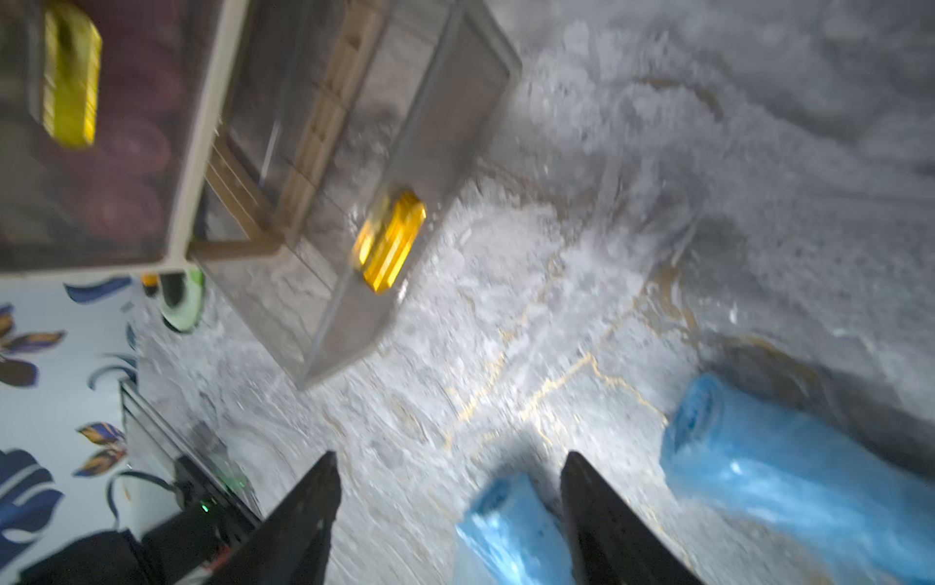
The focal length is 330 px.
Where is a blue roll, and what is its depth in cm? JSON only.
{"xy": [751, 456], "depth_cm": 11.4}
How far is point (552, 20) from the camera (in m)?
0.159
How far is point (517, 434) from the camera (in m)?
0.195
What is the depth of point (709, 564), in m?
0.155
